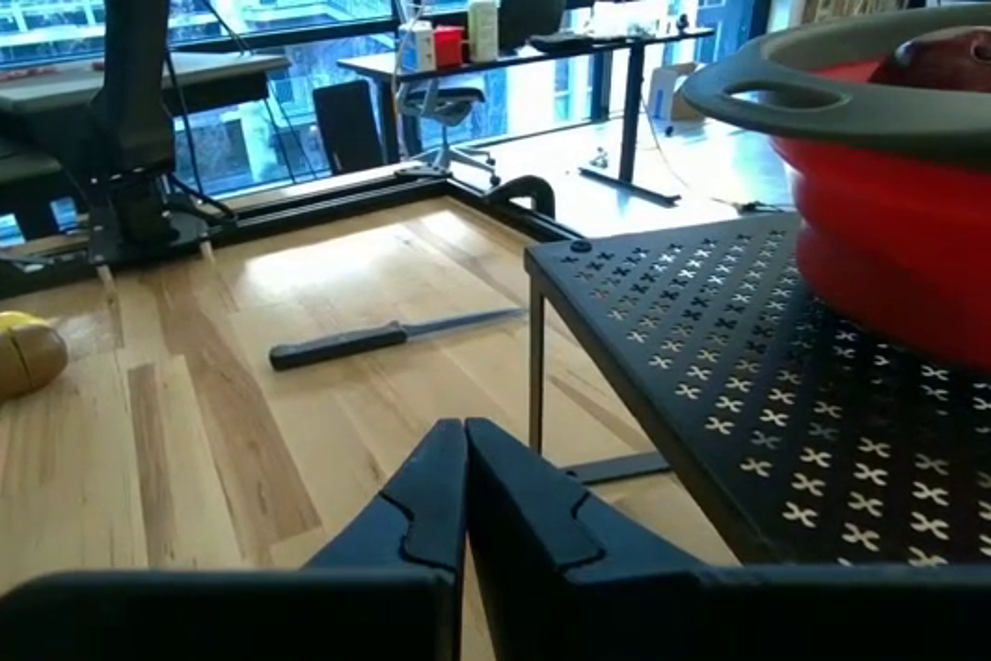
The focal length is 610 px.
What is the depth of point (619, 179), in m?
3.491
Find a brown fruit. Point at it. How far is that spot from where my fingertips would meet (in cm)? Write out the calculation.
Where the fingertips would meet: at (472, 438), depth ~ 10.9 cm
Brown fruit: at (15, 360), depth ~ 44.0 cm
Forward = object depth - fingertip depth = 44.0 - 10.9 = 33.1 cm
Right of the fingertips ~ -30.4 cm
Down from the fingertips ~ 0.0 cm
Total distance = sqrt(forward**2 + right**2 + down**2) = sqrt(33.1**2 + (-30.4)**2 + 0.0**2) = 44.9 cm
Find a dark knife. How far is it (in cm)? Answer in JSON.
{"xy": [351, 343], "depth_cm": 46.7}
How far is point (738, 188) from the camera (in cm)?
329.7
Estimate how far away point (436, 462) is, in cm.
8.4
